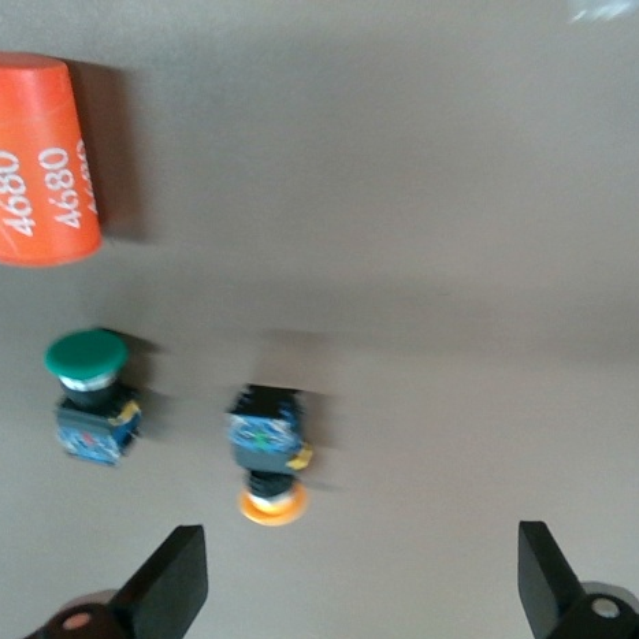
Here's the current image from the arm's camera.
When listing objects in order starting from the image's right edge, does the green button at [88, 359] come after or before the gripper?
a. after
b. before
a.
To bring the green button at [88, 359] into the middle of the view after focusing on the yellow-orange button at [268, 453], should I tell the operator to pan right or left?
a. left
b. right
a.
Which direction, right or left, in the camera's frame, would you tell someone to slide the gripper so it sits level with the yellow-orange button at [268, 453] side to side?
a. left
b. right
a.
